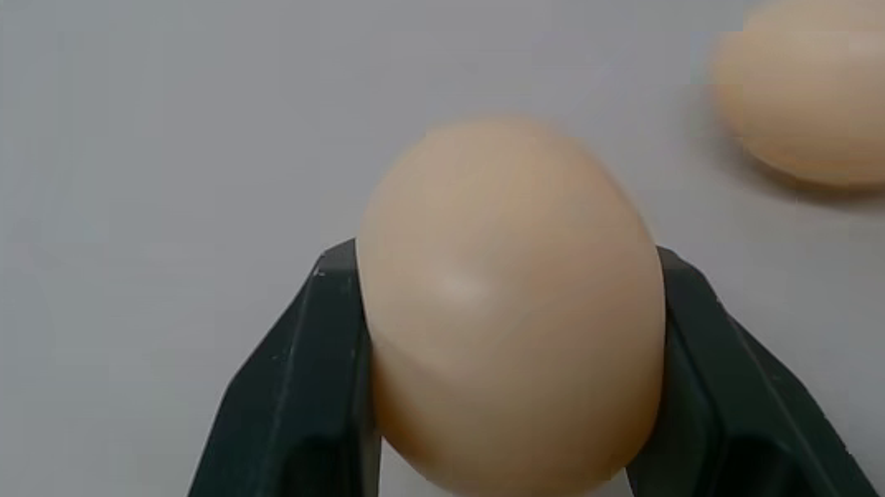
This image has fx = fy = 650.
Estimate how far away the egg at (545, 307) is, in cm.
7.1
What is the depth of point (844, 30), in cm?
11.5
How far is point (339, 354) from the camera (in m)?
0.067
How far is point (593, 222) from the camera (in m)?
0.070
